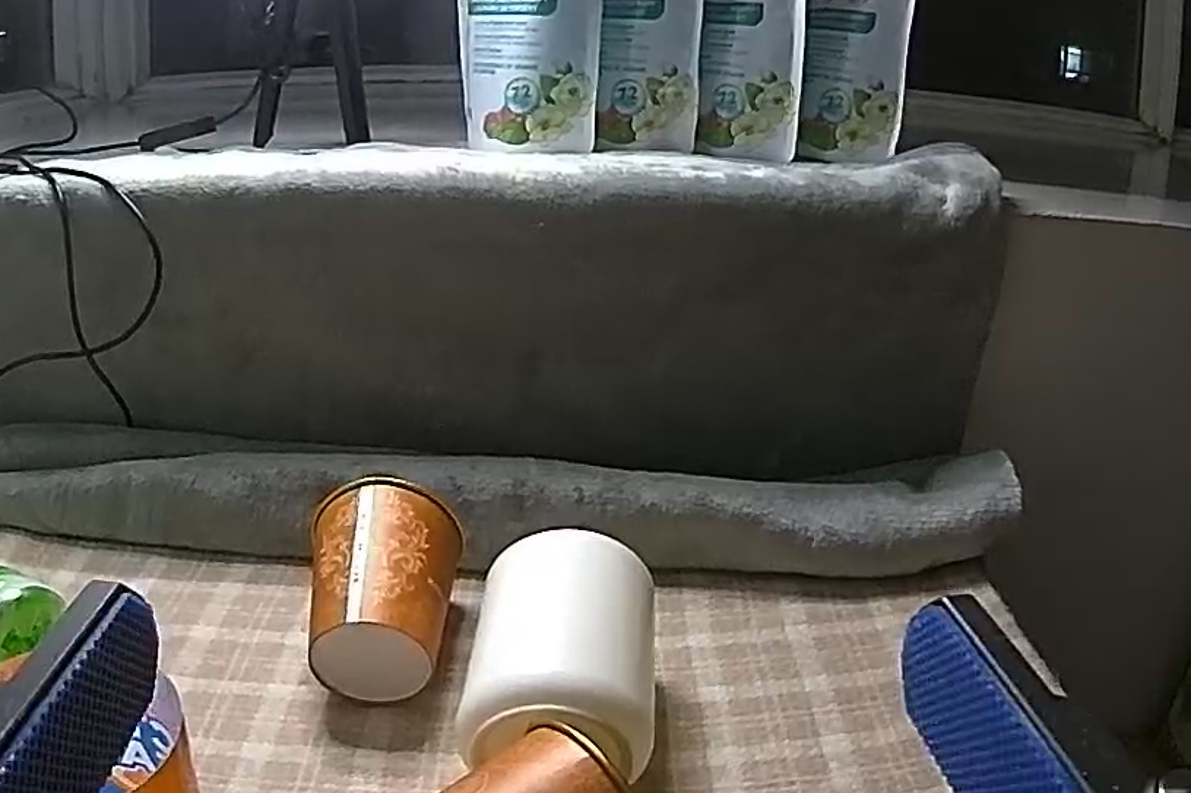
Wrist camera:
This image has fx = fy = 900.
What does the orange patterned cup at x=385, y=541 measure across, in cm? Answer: I'd say 5.8 centimeters.
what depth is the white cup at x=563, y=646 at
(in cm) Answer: Estimated at 29.7 centimeters.
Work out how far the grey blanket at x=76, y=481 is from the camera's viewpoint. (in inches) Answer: Around 17.8 inches.
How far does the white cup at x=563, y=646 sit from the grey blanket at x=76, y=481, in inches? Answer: Best guess: 12.0 inches.
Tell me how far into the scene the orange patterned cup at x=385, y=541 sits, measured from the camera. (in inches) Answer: Maybe 14.6 inches.
